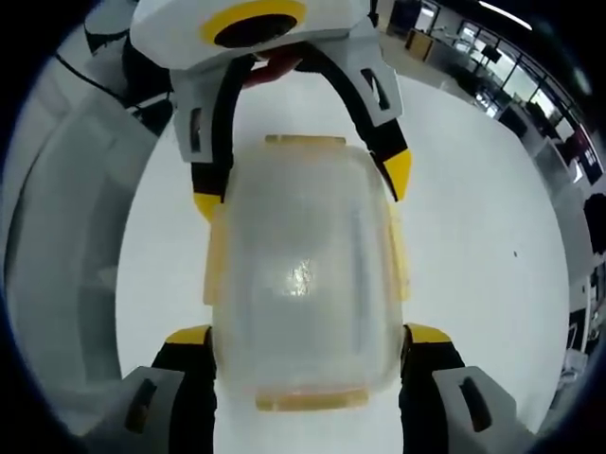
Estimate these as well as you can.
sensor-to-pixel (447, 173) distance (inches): 9.6
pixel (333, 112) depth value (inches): 10.5
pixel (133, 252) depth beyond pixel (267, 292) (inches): 1.3
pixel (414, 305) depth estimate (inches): 6.8
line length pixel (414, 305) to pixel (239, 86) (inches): 9.0
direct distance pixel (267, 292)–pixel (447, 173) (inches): 11.8
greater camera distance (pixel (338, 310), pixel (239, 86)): pixel (338, 310)
